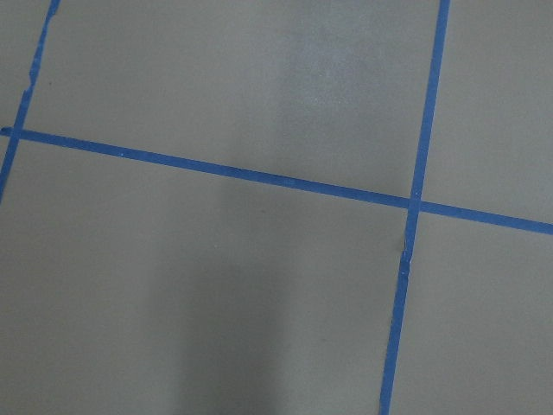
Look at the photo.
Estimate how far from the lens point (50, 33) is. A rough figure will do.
16 in
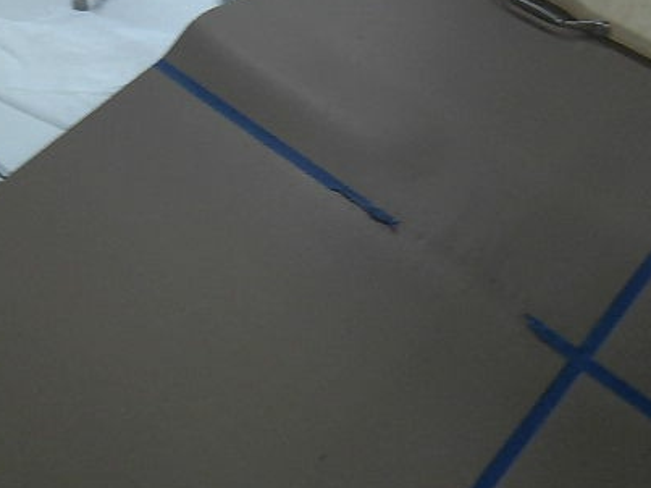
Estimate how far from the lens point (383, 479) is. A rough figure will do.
17 in
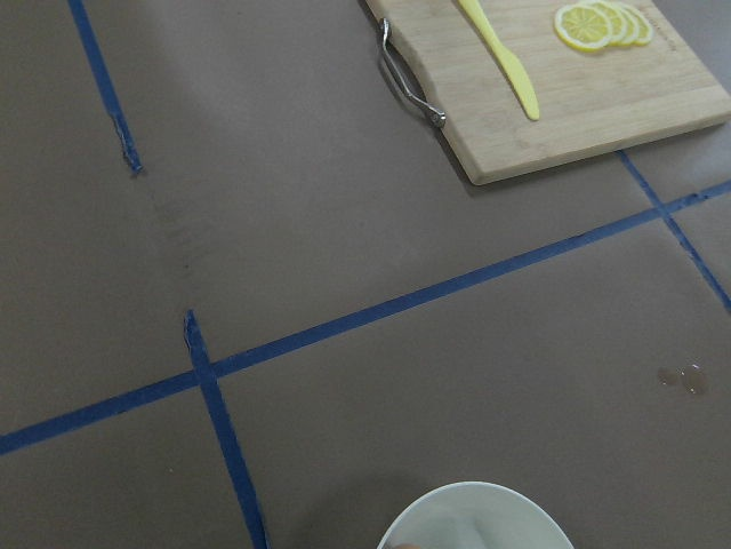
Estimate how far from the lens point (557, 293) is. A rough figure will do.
16 in
